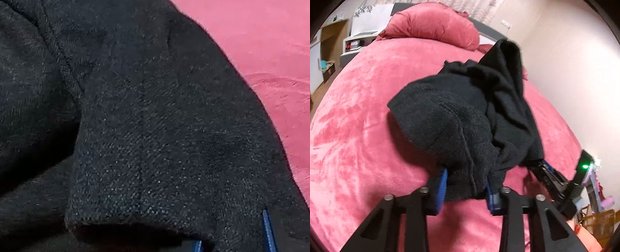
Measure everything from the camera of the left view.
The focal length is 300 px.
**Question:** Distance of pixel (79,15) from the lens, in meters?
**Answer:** 0.161 meters or so.

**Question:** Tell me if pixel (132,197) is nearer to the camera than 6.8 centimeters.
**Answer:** nope

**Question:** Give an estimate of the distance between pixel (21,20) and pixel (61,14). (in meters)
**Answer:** The distance is about 0.025 meters.

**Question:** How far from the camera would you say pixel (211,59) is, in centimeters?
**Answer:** Maybe 15.0 centimeters.

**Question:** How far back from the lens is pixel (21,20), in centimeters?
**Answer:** 15.4 centimeters from the camera.

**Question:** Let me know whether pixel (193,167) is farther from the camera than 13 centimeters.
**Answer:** nope

